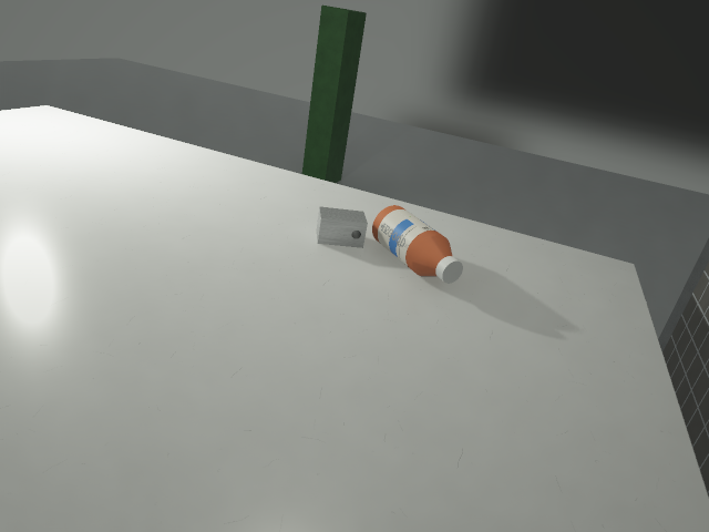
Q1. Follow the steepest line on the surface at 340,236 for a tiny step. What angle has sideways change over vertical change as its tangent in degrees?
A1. About 0°.

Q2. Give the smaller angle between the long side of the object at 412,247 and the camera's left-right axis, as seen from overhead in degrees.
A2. About 62°.

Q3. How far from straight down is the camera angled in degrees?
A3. About 64°.

